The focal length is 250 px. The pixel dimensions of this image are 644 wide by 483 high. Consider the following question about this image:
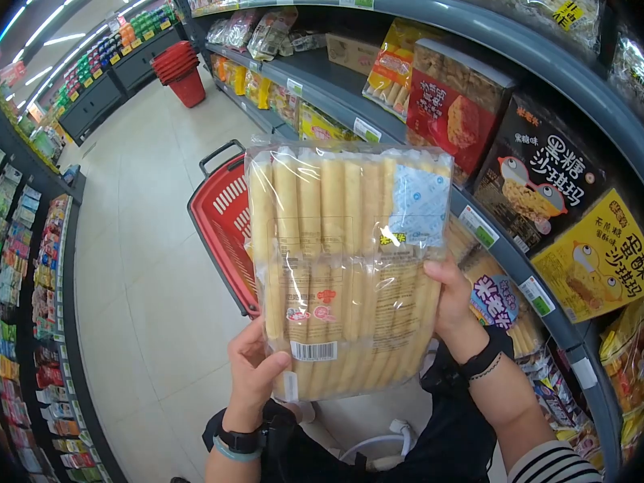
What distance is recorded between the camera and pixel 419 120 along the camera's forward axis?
0.358 meters

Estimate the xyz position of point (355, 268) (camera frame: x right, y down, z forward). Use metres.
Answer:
(0.030, 0.024, 0.219)

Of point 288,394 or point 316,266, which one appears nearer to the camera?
point 316,266

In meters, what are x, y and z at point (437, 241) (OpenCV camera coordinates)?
(0.106, 0.000, 0.210)

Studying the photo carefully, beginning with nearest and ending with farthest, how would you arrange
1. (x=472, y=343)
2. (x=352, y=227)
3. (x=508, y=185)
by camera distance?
(x=352, y=227) → (x=472, y=343) → (x=508, y=185)

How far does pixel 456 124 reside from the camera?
0.969 feet

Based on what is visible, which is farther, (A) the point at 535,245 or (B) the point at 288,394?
(A) the point at 535,245

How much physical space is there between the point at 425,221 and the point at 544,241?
0.240 m

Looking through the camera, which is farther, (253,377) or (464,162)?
(464,162)

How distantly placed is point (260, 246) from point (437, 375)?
0.825 feet

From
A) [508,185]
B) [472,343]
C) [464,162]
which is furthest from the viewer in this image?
[464,162]

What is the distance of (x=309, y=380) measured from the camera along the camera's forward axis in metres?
0.240

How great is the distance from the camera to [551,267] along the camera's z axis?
246 millimetres

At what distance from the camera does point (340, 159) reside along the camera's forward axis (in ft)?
0.633

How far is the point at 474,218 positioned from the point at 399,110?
27.1cm

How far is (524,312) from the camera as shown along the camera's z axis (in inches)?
15.37

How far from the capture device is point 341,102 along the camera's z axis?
513 millimetres

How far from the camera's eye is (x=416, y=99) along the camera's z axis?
0.333m

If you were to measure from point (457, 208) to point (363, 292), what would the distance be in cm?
28.3

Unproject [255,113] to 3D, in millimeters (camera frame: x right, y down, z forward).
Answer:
(-316, -611, 1037)

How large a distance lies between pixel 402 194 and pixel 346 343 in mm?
151

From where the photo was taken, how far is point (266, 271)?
20.1 cm

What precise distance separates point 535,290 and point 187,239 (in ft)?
3.664
